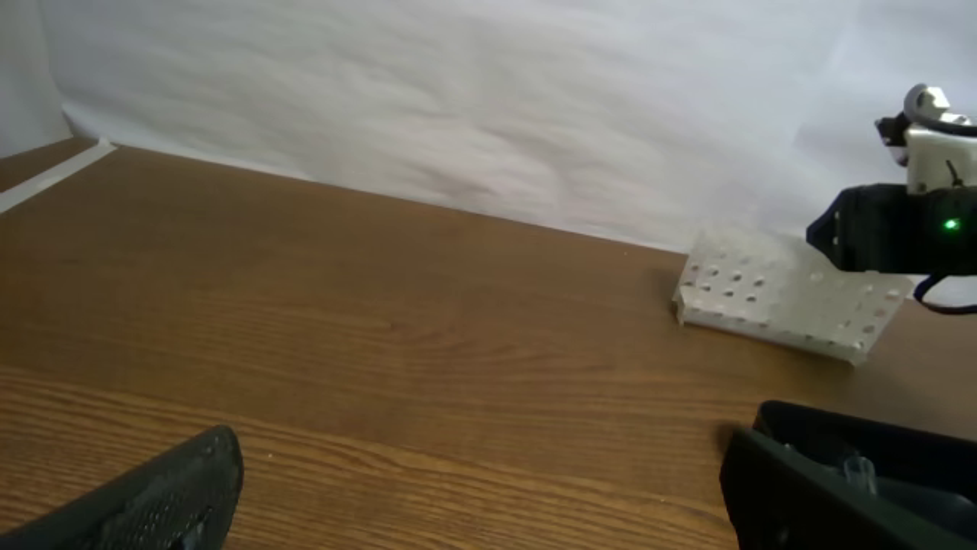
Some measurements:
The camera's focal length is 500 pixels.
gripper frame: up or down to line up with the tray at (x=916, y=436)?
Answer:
Down
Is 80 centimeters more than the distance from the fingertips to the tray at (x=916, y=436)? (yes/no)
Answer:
Yes
